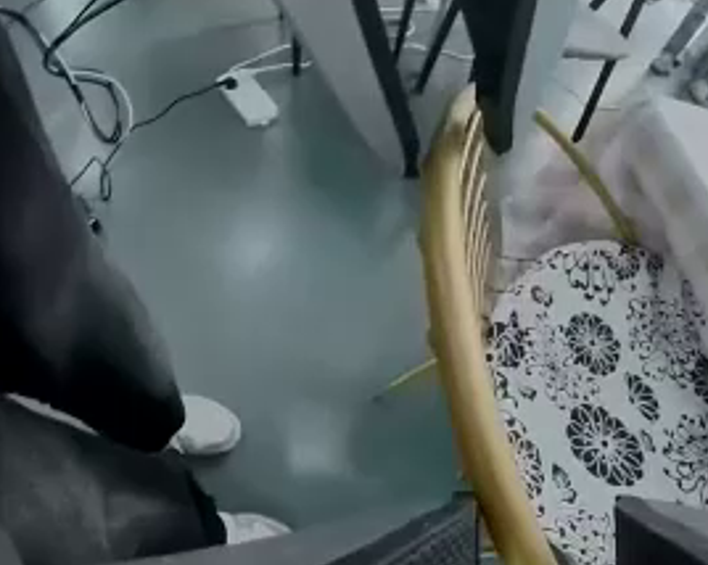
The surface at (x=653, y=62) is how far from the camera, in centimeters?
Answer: About 173.4 centimeters.
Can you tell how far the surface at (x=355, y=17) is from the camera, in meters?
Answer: Roughly 0.125 meters.
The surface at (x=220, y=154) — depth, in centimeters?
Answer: Approximately 110.0 centimeters.
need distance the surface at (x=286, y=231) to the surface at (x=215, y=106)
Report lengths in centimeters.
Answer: I get 46.0 centimeters.
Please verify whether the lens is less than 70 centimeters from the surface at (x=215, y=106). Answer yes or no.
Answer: No
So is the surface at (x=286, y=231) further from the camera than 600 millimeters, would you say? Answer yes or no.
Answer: Yes
